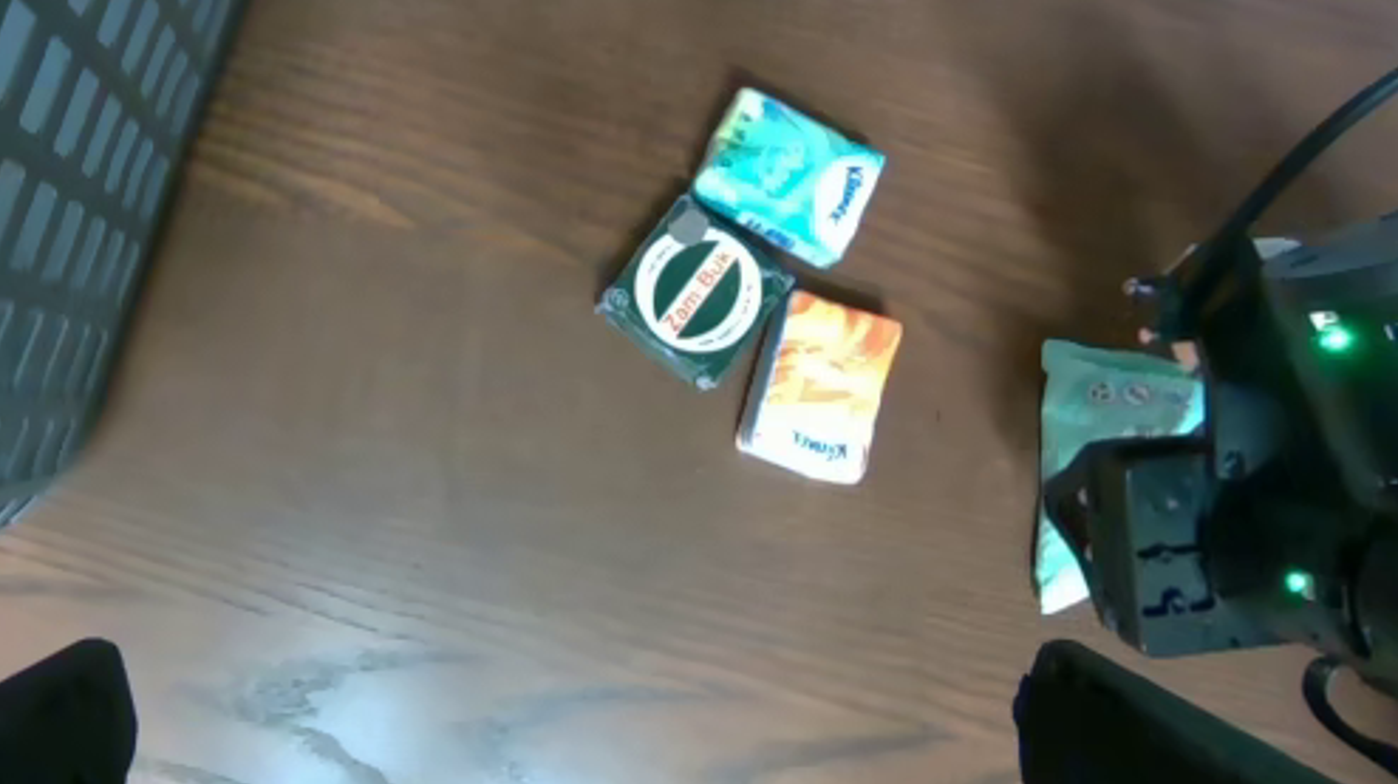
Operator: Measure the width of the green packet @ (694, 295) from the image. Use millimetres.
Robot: 64 millimeters
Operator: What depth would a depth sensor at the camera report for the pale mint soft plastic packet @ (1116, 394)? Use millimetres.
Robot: 427 millimeters
